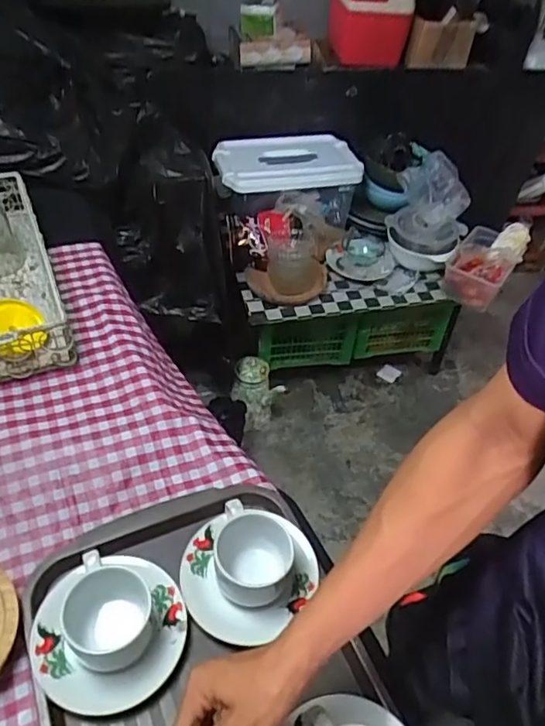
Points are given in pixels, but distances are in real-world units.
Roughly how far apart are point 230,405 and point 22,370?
0.74m

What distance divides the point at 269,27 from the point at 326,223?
0.71 meters

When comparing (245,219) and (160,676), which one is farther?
(245,219)

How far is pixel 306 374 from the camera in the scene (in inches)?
68.16

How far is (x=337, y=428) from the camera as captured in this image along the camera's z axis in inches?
64.70

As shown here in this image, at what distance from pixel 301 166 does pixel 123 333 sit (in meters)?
0.95

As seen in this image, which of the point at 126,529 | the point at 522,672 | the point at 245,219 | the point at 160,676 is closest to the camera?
the point at 522,672

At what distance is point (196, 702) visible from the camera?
17.02 inches

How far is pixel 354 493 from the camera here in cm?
151.0

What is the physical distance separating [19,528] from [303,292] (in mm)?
931

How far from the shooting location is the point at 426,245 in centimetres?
152.1

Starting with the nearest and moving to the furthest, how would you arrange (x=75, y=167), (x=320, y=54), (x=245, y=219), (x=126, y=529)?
(x=126, y=529) < (x=75, y=167) < (x=245, y=219) < (x=320, y=54)

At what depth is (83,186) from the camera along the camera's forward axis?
1022 mm

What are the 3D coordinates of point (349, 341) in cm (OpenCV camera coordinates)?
(21.6, -6.0, 161.4)

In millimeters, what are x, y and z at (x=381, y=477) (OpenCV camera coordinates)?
(290, 305, 1535)

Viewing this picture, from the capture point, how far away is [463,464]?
40.7 cm

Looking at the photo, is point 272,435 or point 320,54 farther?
point 320,54

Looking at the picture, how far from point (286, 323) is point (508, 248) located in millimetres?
585

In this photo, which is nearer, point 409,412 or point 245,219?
point 245,219

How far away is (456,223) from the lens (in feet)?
4.97

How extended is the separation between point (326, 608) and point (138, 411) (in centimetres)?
39.2

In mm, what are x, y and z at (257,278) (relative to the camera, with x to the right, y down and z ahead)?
(-37, -208, 1410)

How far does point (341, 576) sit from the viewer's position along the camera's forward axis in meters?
0.43
